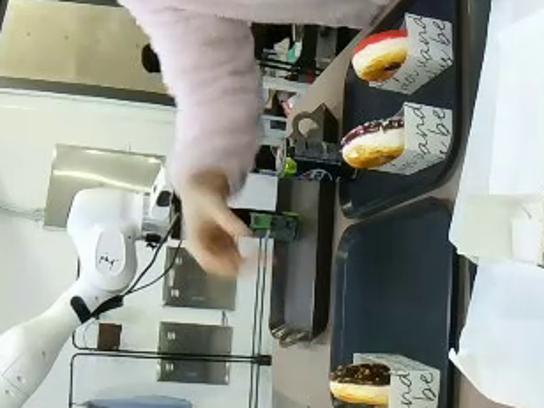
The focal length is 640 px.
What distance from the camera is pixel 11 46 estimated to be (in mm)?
3525

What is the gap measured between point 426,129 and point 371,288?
0.233 m

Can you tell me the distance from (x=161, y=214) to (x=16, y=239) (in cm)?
271.2

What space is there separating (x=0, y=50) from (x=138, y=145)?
103.8cm

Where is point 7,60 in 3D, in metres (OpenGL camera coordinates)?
(-1.546, 0.857, -3.516)

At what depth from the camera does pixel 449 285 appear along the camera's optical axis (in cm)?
58.6

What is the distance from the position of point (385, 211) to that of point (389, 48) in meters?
0.206

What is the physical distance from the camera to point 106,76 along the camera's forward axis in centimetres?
357.0

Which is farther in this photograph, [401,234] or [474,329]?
[401,234]

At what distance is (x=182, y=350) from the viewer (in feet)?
10.434

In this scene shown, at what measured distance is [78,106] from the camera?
11.642 ft

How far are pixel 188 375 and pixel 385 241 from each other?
8.582 ft

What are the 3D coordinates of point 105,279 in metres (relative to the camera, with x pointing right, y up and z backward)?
(-0.269, -0.117, -1.007)

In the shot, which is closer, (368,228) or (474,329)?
(474,329)

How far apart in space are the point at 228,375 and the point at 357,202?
8.281ft

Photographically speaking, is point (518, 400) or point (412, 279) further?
point (412, 279)

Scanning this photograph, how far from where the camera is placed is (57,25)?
356.3 cm

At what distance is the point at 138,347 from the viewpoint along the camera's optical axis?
3164 millimetres

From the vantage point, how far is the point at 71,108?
354.2 cm

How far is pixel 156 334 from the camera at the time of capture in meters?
3.178

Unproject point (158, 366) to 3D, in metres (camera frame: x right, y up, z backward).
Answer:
(-0.586, -0.809, -3.155)
